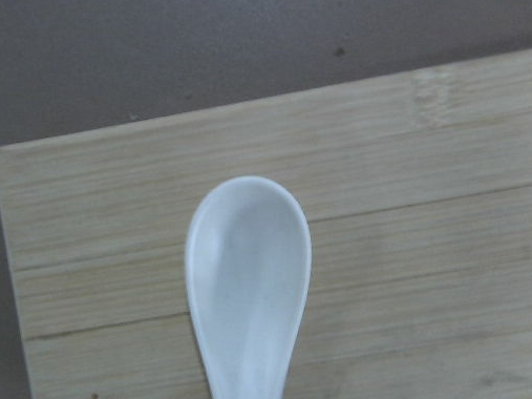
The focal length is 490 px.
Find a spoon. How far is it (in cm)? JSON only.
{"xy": [249, 240], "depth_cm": 15.4}
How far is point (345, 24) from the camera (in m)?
0.168
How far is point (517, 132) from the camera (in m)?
0.151
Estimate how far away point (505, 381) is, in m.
0.152
